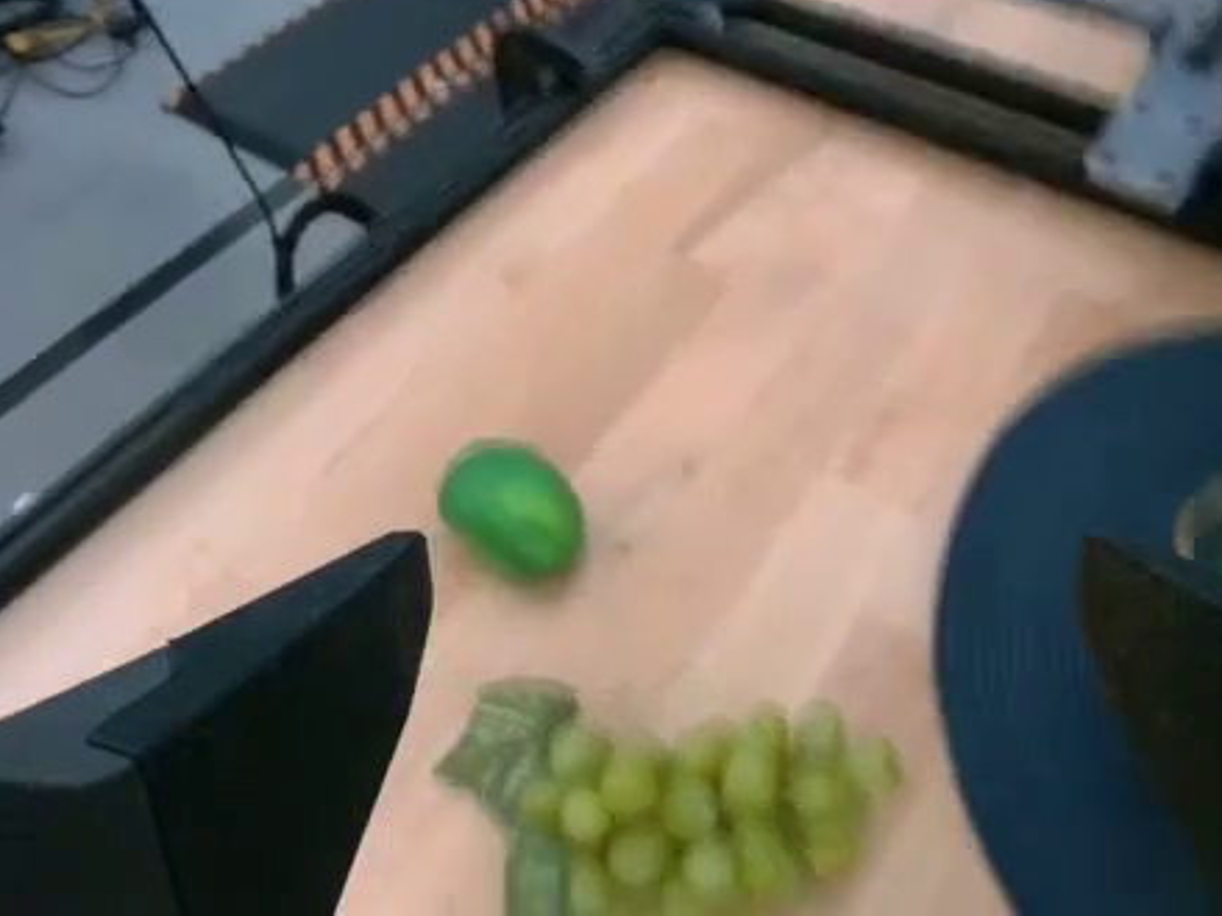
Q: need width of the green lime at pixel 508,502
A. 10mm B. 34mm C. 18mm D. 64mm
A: D. 64mm
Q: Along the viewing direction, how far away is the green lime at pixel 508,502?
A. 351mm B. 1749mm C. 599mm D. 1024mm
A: A. 351mm
